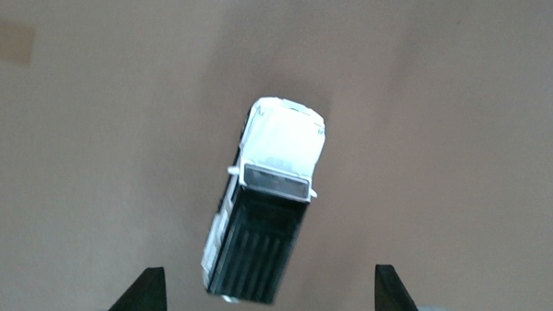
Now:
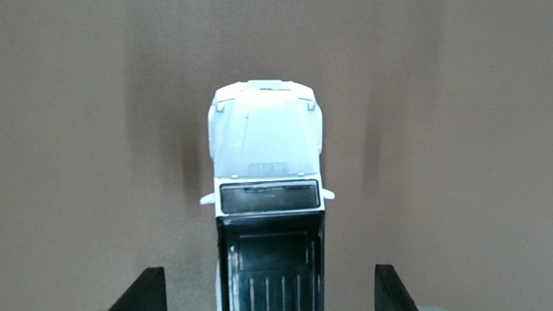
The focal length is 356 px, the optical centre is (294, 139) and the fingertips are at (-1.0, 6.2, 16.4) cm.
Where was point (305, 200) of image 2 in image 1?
[298, 192]
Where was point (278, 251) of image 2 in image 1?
[271, 219]
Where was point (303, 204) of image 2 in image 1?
[296, 193]
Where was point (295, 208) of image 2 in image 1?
[290, 194]
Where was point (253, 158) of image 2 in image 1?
[272, 153]
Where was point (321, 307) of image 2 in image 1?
[285, 268]
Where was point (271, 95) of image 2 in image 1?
[296, 115]
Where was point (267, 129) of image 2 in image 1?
[287, 137]
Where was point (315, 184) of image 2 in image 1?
[307, 183]
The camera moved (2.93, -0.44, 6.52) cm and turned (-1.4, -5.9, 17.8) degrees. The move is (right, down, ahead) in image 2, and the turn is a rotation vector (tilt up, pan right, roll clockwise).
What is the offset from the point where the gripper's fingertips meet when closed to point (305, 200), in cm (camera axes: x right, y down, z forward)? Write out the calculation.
In image 1: (298, 192)
Lens distortion: small
With the camera's turn undone = (298, 192) rotated by (1.4, 5.9, -17.8) degrees = (349, 174)
Shift in x = 349 - 305 = 44 px
Pixels from centre = 349 - 294 = 55 px
Depth = (focal length * move right - pixels from centre * move ahead) / shift = (356 * 2.93 - 55 * 6.52) / 44 = (1043.08 - 358.6) / 44 = 684.48 / 44 = 15.6 cm
Right of the camera = (x - centre x) * depth / focal length = (305 - 294) * 15.6 / 356 = 0.5 cm
Down from the camera = (y - centre y) * depth / focal length = (200 - 139) * 15.6 / 356 = 2.7 cm
Offset = (right, down, depth) - fingertips = (0.5, 2.7, 15.6) - (-1.0, 6.2, 16.4) = (1.5, -3.5, -0.8) cm
Is that point where the fingertips would close? no
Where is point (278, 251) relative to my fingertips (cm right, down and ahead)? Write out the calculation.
In image 1: (271, 219)
Lens distortion: small
With the camera's turn undone = (271, 219) rotated by (1.4, 5.9, -17.8) degrees = (331, 208)
Shift in x = 331 - 278 = 53 px
Pixels from centre = 331 - 294 = 37 px
Depth = (focal length * move right - pixels from centre * move ahead) / shift = (356 * 2.93 - 37 * 6.52) / 53 = (1043.08 - 241.24) / 53 = 801.84 / 53 = 15.1 cm
Right of the camera = (x - centre x) * depth / focal length = (278 - 294) * 15.1 / 356 = -0.7 cm
Down from the camera = (y - centre y) * depth / focal length = (251 - 139) * 15.1 / 356 = 4.8 cm
Offset = (right, down, depth) - fingertips = (-0.7, 4.8, 15.1) - (-1.0, 6.2, 16.4) = (0.3, -1.4, -1.3) cm
Is that point where the fingertips would close? maybe
